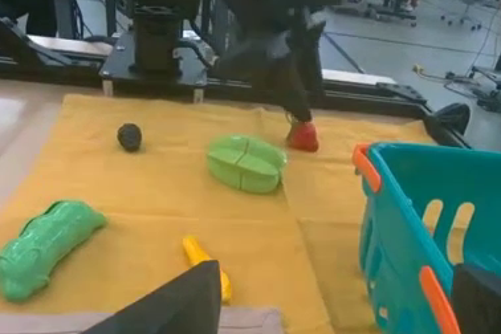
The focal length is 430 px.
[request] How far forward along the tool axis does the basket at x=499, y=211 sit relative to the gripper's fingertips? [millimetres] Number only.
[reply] 216
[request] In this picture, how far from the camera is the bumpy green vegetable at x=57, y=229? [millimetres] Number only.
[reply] 274
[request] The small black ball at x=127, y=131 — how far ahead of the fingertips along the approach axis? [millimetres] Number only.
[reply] 313
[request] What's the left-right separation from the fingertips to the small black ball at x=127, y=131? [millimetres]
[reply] left 166
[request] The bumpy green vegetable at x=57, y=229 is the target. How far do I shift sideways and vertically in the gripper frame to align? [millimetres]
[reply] left 161, down 47
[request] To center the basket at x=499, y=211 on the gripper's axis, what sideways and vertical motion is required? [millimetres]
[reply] right 147, down 54
